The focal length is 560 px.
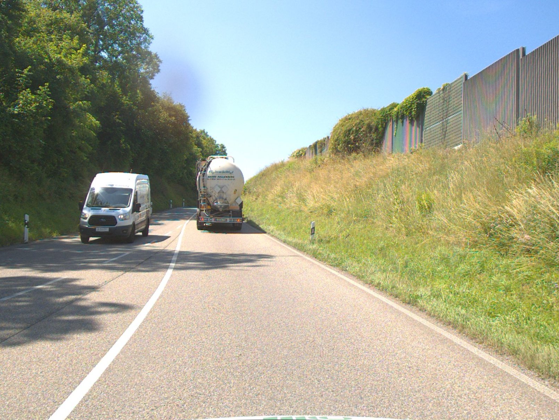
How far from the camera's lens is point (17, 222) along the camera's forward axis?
23.2 m

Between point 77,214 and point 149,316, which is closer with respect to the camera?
point 149,316

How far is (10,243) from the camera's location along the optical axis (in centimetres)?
2083

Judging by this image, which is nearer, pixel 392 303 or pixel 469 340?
pixel 469 340

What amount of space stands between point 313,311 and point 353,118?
3443cm

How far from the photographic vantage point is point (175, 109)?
7105 centimetres

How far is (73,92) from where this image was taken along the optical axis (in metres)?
31.0

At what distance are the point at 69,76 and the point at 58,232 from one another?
9.57m

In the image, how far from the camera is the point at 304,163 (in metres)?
50.2

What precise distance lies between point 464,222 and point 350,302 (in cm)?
582

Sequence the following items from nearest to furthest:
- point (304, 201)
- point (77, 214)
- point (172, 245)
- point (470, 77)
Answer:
point (172, 245) < point (470, 77) < point (77, 214) < point (304, 201)

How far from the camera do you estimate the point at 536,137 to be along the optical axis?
1605cm

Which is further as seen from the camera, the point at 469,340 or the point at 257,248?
the point at 257,248

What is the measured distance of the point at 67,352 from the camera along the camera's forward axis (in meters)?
6.19

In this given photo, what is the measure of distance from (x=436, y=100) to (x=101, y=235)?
18581 mm

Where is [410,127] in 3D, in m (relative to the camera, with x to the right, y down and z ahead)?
(7.82, -4.69, 33.64)

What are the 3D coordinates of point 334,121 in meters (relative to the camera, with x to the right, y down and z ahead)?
(4.63, -6.99, 47.00)

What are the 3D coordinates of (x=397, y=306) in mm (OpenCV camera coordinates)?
(1814, 1414, 8728)

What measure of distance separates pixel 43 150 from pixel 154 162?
35847 mm

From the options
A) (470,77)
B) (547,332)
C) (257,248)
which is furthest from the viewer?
(470,77)

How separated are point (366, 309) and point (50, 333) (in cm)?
442

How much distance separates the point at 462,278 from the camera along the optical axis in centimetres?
1050

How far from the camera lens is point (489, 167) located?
53.2 feet
